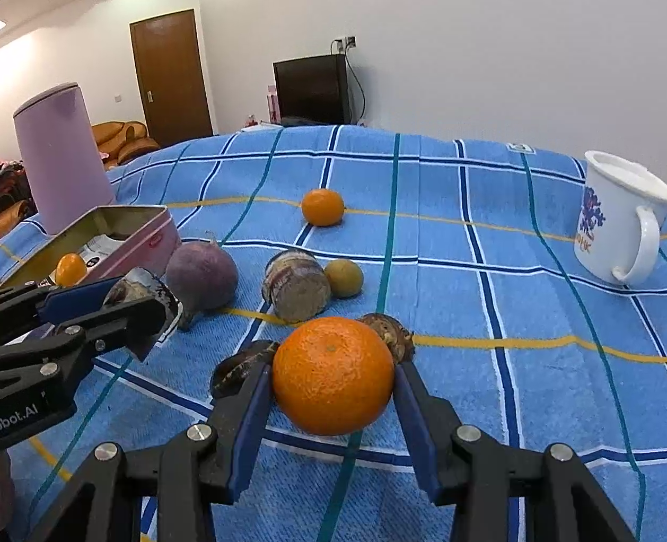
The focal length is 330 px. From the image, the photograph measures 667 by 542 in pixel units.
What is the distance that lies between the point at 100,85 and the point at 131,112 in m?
0.617

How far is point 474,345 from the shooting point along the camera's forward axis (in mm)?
178

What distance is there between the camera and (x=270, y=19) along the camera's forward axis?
6.546 ft

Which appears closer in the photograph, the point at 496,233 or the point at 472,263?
the point at 472,263

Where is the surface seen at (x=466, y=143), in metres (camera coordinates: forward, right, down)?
(0.337, 0.155, -0.149)

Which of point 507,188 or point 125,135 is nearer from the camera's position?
point 507,188

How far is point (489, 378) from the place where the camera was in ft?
0.514

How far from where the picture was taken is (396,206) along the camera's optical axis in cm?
32.9

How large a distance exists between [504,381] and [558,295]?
0.305 feet

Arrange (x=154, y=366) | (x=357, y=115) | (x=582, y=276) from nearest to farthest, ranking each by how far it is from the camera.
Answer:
(x=154, y=366), (x=582, y=276), (x=357, y=115)

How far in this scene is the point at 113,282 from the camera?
0.152 m

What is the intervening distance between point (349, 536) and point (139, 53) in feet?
15.502

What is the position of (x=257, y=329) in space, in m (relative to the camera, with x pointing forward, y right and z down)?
(0.203, -0.048, 0.037)

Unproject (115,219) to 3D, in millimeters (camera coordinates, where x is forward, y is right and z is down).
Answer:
(315, -252, -63)

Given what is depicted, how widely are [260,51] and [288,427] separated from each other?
3.006 metres

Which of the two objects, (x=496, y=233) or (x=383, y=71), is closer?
(x=496, y=233)

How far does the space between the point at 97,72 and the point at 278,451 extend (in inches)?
183.55

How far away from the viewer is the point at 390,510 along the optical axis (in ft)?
0.350

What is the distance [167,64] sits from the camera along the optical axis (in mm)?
3212

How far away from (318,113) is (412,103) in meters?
0.661

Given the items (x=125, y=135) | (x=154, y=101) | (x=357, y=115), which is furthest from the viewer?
(x=154, y=101)

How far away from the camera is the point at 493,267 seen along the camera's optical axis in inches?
9.35

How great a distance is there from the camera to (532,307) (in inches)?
7.58
